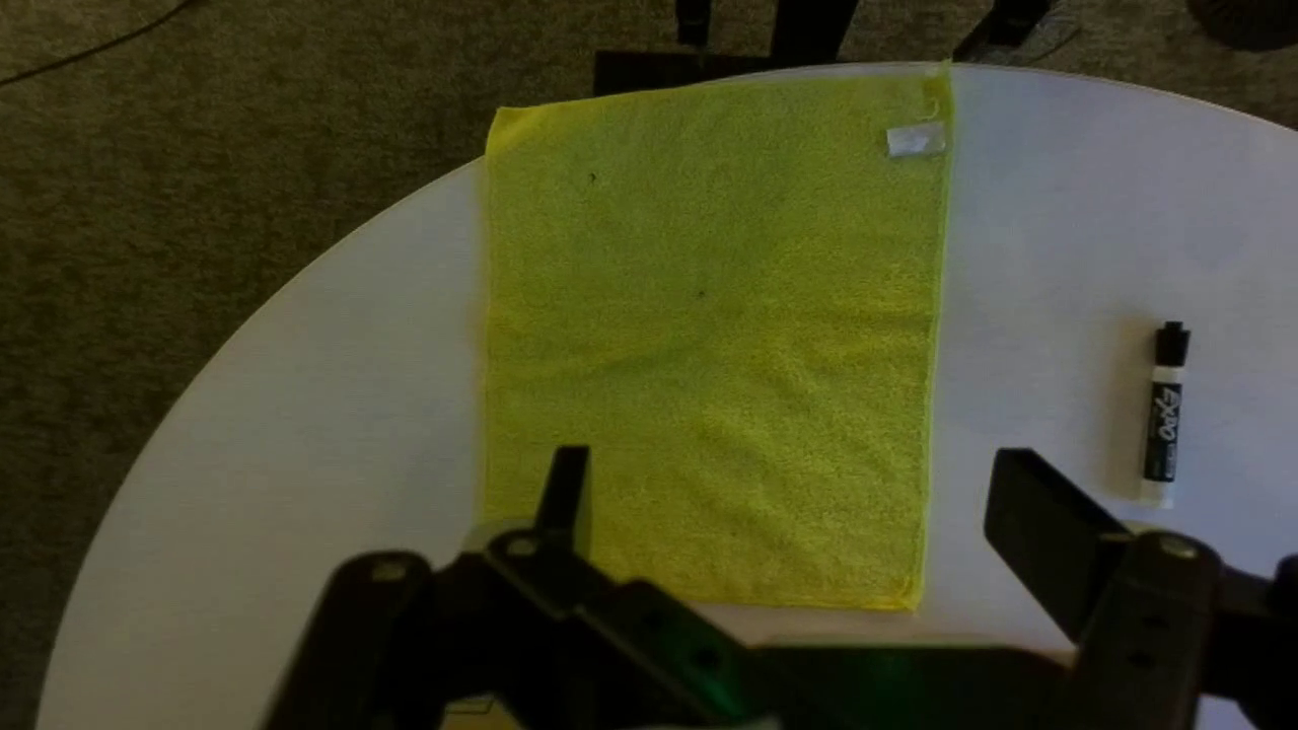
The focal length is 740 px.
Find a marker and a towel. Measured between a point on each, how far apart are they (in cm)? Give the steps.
Marker: pixel (1165, 417), depth: about 49.0 cm
Towel: pixel (711, 303), depth: about 52.5 cm
Difference in the image plane: about 30.6 cm
Depth difference = 52.5 - 49.0 = 3.5 cm
Total distance = sqrt(difference in the image plane^2 + depth difference^2) = sqrt(30.6^2 + 3.5^2) = 30.8 cm
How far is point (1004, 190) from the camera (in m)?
0.489
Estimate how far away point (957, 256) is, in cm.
49.9
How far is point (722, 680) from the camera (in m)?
0.080
